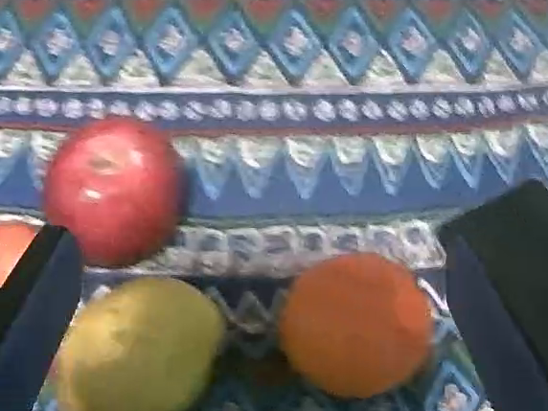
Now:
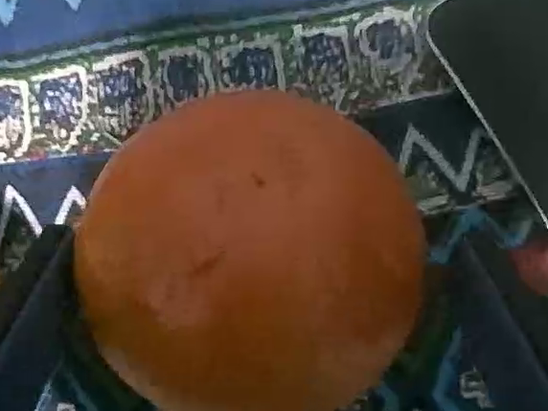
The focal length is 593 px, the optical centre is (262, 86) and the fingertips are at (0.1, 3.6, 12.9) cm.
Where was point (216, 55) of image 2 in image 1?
[329, 234]
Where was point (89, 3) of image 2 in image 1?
[262, 197]
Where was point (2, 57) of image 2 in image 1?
[211, 217]
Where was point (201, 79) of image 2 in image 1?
[321, 245]
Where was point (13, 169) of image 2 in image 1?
[216, 278]
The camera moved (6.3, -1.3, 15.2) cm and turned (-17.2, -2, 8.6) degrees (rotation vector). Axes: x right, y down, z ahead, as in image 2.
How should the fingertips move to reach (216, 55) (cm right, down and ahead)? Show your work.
Same point in image 1: (329, 234)
Lens distortion: small
With the camera's turn undone = (329, 234) rotated by (17.2, 2, -8.6) degrees = (356, 41)
Shift in x = 356 - 216 = 140 px
Pixels from centre = 356 - 262 = 94 px
Depth = (focal length · move right - pixels from centre · move ahead) / shift = (593 · 6.3 - 94 · 15.2) / 140 = (3735.9 - 1428.8) / 140 = 2307.1 / 140 = 16.5 cm
Right of the camera = (x - centre x) · depth / focal length = (216 - 262) · 16.5 / 593 = -1.3 cm
Down from the camera = (y - centre y) · depth / focal length = (55 - 86) · 16.5 / 593 = -0.9 cm
Offset = (right, down, depth) - fingertips = (-1.3, -0.9, 16.5) - (0.1, 3.6, 12.9) = (-1.4, -4.5, 3.6) cm
Between the fingers? no
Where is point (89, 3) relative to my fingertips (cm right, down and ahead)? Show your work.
Same point in image 1: (262, 197)
Lens distortion: small
With the camera's turn undone = (262, 197) rotated by (17.2, 2, -8.6) degrees = (286, 15)
Shift in x = 286 - 89 = 197 px
Pixels from centre = 286 - 262 = 24 px
Depth = (focal length · move right - pixels from centre · move ahead) / shift = (593 · 6.3 - 24 · 15.2) / 197 = (3735.9 - 364.8) / 197 = 3371.1 / 197 = 17.1 cm
Right of the camera ≈ -5.2 cm
Down from the camera ≈ -2.5 cm
Offset = (right, down, depth) - fingertips = (-5.2, -2.5, 17.1) - (0.1, 3.6, 12.9) = (-5.3, -6.1, 4.2) cm
Between the fingers? no
